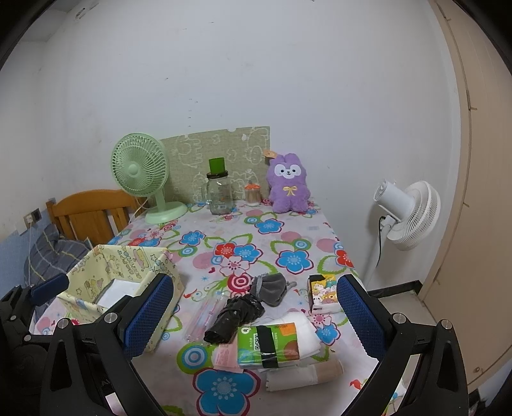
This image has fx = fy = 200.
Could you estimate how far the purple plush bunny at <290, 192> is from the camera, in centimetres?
62.2
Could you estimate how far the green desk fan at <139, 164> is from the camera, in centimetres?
50.9
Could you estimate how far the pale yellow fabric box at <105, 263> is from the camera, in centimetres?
33.1
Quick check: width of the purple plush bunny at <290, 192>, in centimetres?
11.9
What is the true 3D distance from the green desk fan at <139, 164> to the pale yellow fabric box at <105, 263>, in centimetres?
31.8
